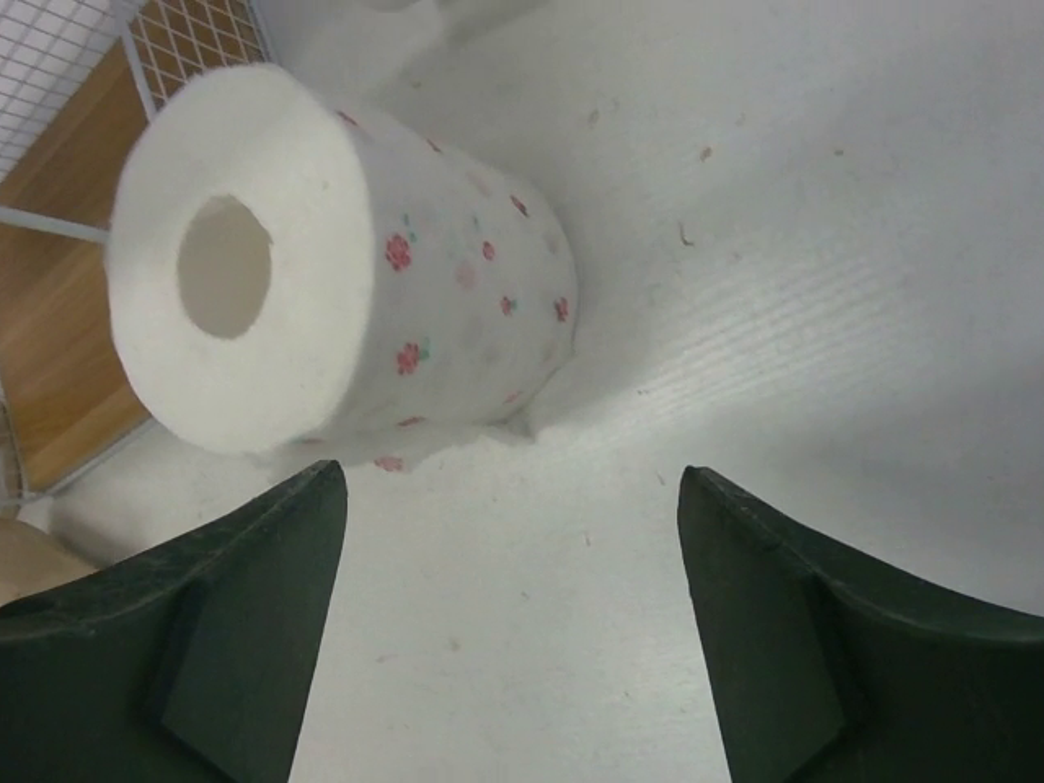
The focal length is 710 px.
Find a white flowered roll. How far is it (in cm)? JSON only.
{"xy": [327, 278], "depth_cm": 17.7}
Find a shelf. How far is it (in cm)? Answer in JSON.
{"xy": [44, 310], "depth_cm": 42.6}
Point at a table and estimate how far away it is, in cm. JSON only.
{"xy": [899, 327], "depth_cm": 21.5}
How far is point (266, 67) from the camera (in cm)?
18.7
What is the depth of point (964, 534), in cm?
20.9
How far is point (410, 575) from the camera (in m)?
0.314
